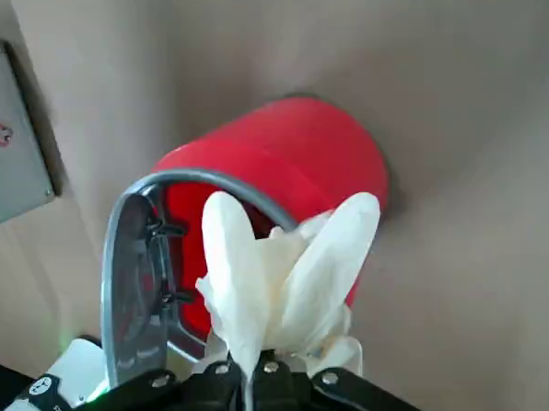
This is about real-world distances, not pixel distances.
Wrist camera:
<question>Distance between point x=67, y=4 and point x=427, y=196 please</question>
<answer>475 millimeters</answer>
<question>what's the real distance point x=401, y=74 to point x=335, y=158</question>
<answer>125 millimeters</answer>
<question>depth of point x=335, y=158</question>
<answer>265 millimeters</answer>
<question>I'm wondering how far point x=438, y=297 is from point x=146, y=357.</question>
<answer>316 millimeters</answer>
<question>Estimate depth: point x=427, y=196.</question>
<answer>361 millimeters</answer>
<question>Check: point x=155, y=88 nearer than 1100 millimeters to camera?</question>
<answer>yes</answer>
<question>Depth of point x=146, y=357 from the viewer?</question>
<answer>258 millimeters</answer>
